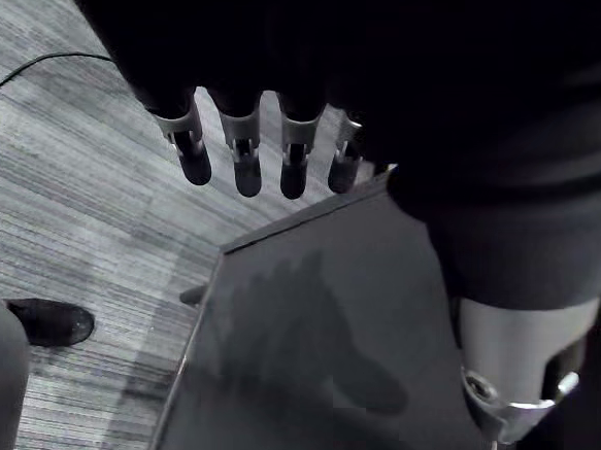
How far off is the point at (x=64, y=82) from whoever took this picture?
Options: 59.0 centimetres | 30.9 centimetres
59.0 centimetres
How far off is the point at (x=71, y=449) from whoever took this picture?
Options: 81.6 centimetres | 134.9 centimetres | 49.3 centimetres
49.3 centimetres
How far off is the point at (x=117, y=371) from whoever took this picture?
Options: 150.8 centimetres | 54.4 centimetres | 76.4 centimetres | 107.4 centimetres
54.4 centimetres
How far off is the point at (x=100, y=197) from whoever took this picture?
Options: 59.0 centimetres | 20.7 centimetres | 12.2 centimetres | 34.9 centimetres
59.0 centimetres
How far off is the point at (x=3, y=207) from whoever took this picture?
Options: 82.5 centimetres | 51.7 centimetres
51.7 centimetres
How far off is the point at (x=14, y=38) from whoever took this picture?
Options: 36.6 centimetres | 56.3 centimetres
56.3 centimetres
